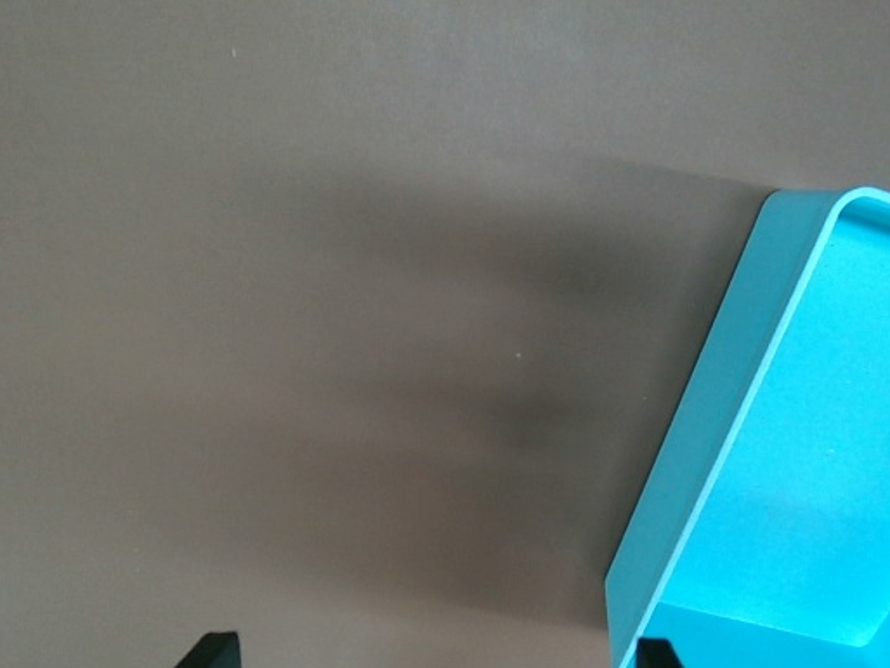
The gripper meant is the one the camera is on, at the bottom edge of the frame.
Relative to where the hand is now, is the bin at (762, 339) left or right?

right

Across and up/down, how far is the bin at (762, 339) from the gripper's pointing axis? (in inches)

right: 5.9 inches; up: 3.0 inches

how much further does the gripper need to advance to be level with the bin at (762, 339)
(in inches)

7.1 inches

